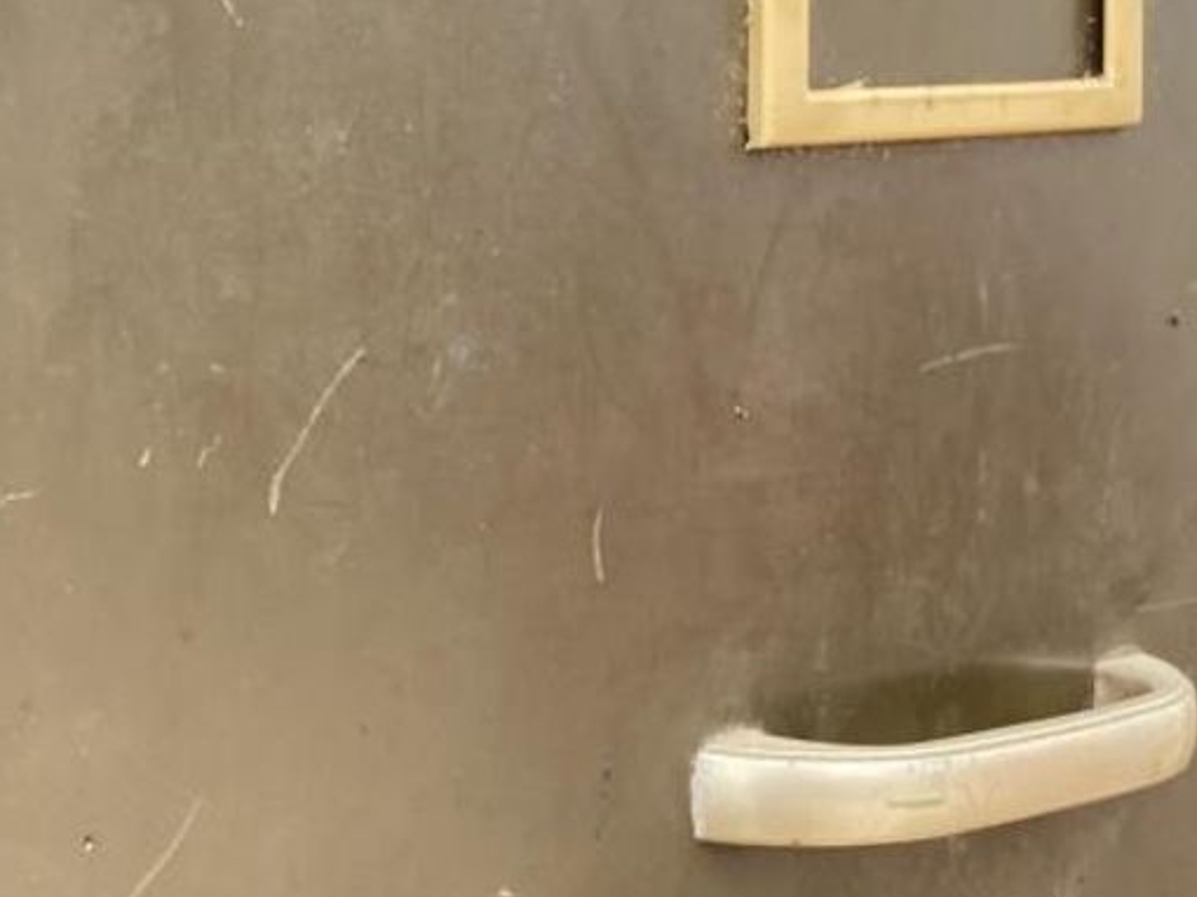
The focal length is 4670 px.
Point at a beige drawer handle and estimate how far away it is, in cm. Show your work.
Location: (947, 771)
Edge pixels: (691, 811), (1191, 729)
Apparent span = √((1191 - 691)² + (811 - 729)²) = 507 px
Real span ≈ 7.8 cm
Depth = focal length · real span / apparent span = 4670 · 7.8 / 507 = 71.8 cm
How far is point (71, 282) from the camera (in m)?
0.636
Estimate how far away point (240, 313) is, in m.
0.654
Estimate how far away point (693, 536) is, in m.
0.716
